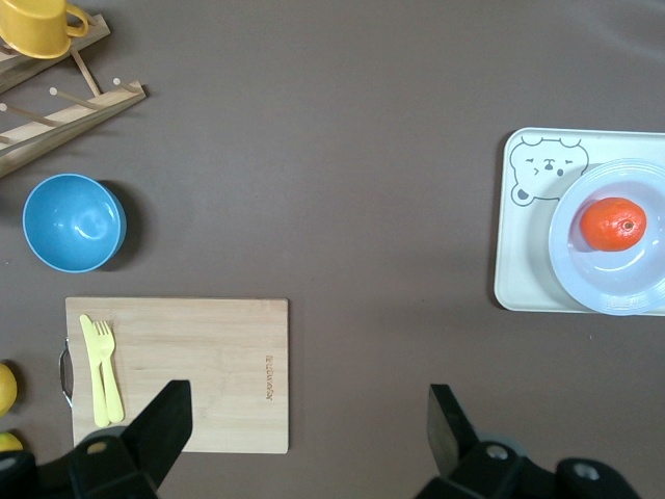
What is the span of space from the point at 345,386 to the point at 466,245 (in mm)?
279

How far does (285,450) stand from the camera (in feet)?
2.01

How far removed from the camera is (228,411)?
60.7cm

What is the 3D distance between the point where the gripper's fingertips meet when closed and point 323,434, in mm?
505

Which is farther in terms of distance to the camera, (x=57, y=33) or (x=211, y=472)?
(x=211, y=472)

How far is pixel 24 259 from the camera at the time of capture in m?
0.60

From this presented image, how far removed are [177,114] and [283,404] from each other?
1.495ft

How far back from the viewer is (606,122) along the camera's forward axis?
0.58 m

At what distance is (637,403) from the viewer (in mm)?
612

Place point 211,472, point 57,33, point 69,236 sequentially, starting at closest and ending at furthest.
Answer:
1. point 57,33
2. point 69,236
3. point 211,472

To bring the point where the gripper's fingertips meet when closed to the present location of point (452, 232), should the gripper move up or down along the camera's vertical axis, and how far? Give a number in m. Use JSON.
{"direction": "up", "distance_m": 0.094}

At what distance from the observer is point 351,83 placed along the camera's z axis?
1.889ft

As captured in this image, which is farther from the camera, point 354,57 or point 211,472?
point 211,472

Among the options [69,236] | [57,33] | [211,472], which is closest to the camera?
[57,33]

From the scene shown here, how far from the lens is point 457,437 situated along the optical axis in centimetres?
11.6

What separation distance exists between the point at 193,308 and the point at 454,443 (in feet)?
1.76

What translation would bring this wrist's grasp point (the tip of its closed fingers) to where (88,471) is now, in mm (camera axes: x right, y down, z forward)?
(-49, -10, -68)

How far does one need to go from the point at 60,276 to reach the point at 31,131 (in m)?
0.21

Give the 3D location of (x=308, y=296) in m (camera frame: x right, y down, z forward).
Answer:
(-0.041, 0.064, 0.603)

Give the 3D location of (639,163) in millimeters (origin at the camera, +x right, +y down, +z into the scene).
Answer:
(442, -131, 580)

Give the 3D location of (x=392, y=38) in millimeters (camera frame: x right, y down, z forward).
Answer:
(80, -306, 570)

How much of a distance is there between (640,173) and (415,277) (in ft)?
1.19

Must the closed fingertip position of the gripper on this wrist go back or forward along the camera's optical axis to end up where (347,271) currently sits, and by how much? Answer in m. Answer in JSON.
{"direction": "forward", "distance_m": 0.436}

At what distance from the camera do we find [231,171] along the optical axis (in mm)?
588

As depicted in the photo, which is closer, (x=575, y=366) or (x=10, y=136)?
(x=10, y=136)

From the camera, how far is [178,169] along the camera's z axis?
1.929 feet

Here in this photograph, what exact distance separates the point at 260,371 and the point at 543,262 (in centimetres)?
45.3
